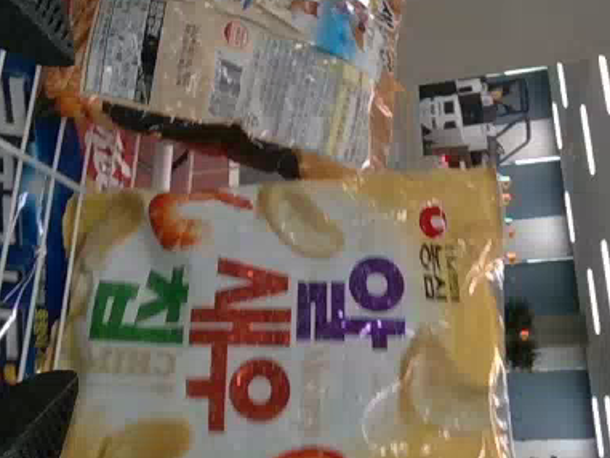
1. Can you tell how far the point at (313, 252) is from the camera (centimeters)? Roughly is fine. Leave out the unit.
31
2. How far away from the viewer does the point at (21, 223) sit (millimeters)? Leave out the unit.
357
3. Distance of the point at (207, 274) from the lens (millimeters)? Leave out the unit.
310
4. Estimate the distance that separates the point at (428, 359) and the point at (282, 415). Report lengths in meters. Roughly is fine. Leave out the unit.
0.07
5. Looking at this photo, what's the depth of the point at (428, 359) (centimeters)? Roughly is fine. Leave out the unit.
30
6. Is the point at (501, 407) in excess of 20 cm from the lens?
yes
